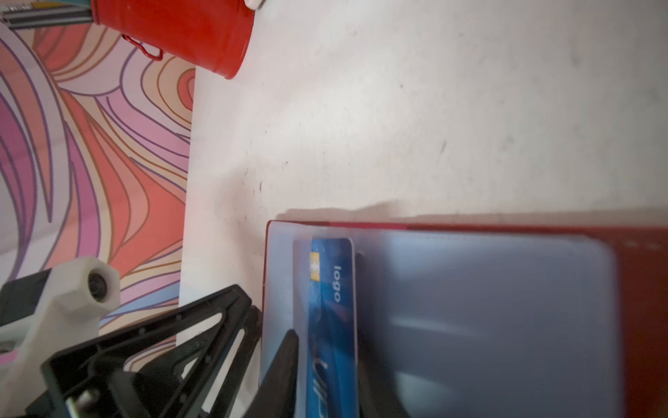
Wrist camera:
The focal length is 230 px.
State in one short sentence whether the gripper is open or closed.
It is mostly closed, with its fingers on either side of a card.
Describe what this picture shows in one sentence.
A black gripper has its fingers around a blue bank-style card above a pale, red-edged object on a white surface, with a red bucket-like container and a colourful swirly pattern nearby.
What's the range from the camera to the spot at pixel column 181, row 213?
Its depth is about 46.9 cm.
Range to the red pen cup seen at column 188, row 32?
Roughly 21.4 cm.
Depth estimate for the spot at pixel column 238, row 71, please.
Roughly 25.2 cm from the viewpoint.
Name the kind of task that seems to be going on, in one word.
Manipulation
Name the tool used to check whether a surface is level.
A spirit level
